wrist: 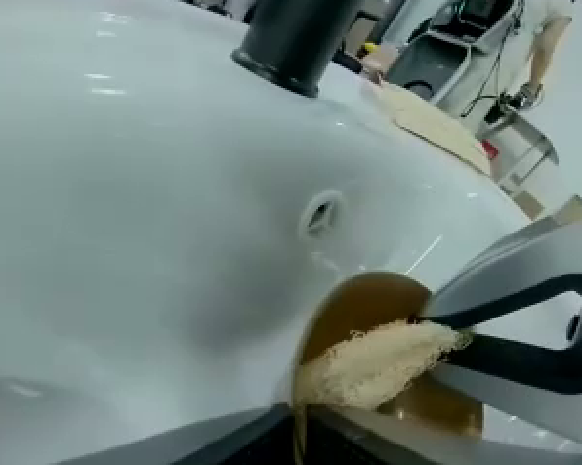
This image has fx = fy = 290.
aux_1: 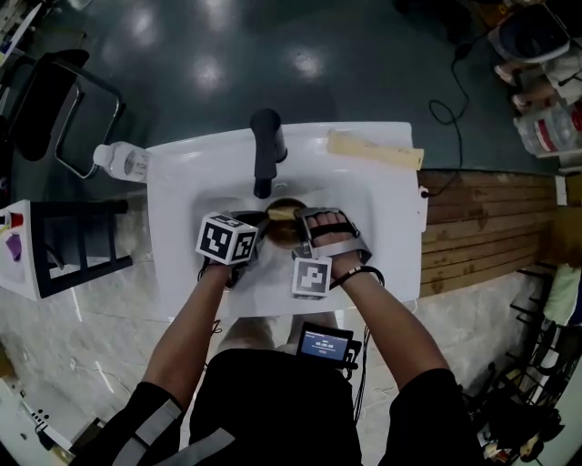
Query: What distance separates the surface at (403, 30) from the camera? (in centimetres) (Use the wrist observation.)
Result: 263.0 centimeters
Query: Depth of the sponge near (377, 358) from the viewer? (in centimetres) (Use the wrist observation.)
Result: 11.3 centimeters
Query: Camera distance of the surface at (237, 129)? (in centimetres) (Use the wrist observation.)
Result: 10.5 centimeters
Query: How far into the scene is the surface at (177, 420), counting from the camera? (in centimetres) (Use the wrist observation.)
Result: 9.7 centimeters
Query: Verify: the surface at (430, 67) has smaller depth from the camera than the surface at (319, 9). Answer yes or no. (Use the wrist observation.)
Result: no
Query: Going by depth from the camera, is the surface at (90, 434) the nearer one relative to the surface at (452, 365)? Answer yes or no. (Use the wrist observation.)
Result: yes
